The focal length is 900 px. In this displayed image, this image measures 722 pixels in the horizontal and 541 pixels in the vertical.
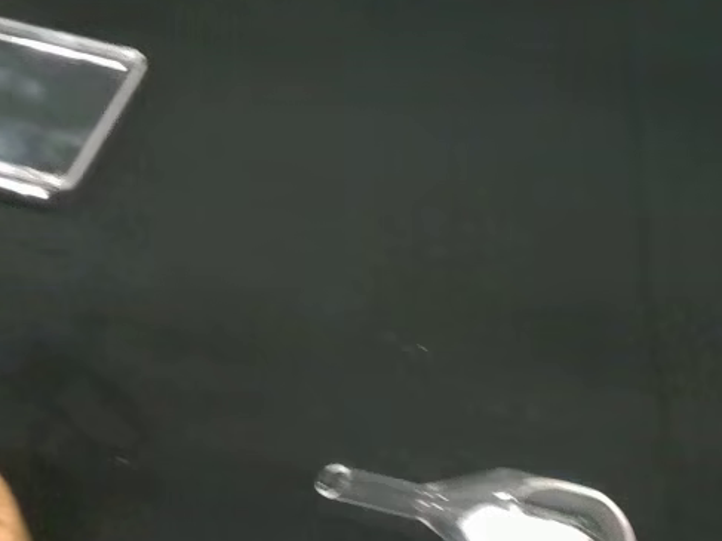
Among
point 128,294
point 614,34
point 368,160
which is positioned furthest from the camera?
point 614,34

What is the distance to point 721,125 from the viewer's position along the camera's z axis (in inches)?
18.54

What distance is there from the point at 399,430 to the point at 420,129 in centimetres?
16.7

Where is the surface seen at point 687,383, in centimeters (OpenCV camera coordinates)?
(13.0, 4.5, 36.6)

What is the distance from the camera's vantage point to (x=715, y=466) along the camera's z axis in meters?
0.34

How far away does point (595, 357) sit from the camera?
0.37 metres

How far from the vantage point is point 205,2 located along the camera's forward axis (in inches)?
18.96

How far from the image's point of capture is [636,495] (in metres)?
0.33

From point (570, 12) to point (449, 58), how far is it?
3.46 inches

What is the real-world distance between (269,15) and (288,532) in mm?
286

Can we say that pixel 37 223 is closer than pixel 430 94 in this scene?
Yes

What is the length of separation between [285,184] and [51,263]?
0.11 m

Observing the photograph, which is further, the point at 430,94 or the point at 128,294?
the point at 430,94

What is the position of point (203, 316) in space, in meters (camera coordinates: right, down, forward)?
(-0.062, 0.018, 0.356)

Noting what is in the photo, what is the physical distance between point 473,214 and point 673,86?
0.15 metres

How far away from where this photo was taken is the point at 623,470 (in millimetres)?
337

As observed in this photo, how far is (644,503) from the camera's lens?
0.33 meters

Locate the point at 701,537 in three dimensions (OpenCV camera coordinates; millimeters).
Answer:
(121, 95, 325)

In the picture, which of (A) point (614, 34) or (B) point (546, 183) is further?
(A) point (614, 34)

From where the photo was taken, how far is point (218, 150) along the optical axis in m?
0.41

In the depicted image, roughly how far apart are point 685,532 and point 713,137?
0.730 ft

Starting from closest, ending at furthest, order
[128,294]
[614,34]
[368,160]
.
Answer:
[128,294], [368,160], [614,34]

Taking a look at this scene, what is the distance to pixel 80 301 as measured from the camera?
35.3 cm
